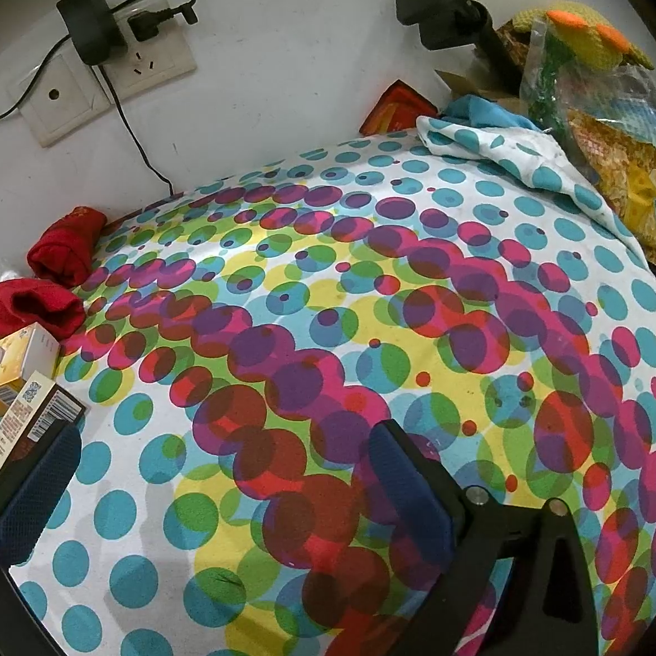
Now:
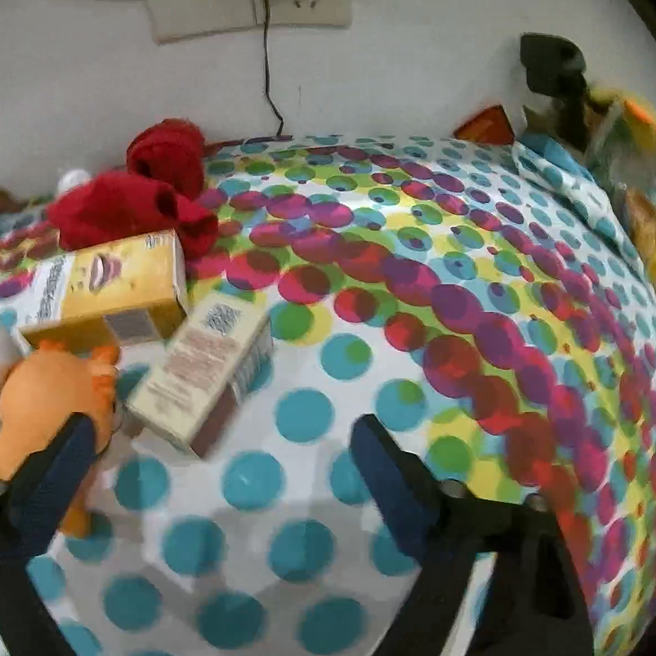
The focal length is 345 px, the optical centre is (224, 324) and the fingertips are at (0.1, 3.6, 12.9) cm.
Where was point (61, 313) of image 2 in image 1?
out of view
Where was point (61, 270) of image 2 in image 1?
out of view
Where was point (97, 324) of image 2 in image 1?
out of view
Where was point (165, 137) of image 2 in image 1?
[48, 237]
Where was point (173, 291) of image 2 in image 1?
[20, 373]
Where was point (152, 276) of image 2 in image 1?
[14, 362]
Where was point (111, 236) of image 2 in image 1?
[13, 329]
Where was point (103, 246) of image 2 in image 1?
[4, 339]
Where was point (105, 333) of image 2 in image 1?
out of view
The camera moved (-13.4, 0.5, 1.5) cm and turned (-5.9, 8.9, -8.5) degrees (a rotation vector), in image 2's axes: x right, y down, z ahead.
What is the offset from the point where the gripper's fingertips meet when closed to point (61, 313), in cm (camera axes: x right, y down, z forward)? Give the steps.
In image 1: out of view, so can't triangulate
Estimated depth ≈ 15.3 cm
Right of the camera ≈ -7.9 cm
Down from the camera ≈ -0.5 cm
Offset = (right, down, depth) - fingertips = (-7.9, -0.5, 15.3) - (0.1, 3.6, 12.9) = (-8.0, -4.1, 2.4) cm
Is that point where the fingertips would close? no
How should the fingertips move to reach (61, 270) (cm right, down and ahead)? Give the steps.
In image 1: out of view, so can't triangulate
Estimated depth ≈ 17.1 cm
Right of the camera ≈ -8.9 cm
Down from the camera ≈ -2.9 cm
Offset = (right, down, depth) - fingertips = (-8.9, -2.9, 17.1) - (0.1, 3.6, 12.9) = (-9.0, -6.5, 4.2) cm
Is that point where the fingertips would close? no
